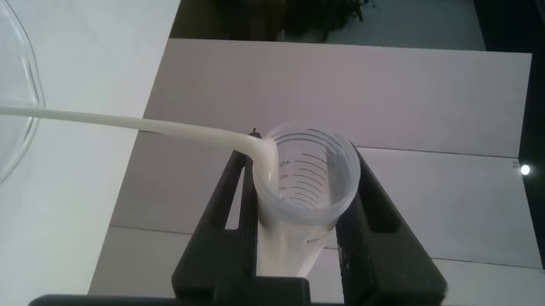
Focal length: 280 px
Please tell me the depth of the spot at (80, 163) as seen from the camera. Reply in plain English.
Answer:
The range from the camera to the spot at (80, 163) is 24.8 cm.
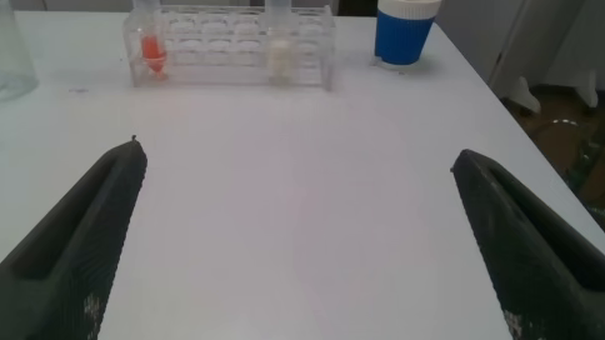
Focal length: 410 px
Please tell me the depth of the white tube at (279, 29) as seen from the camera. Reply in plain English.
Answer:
The range from the camera to the white tube at (279, 29) is 46.8 cm.
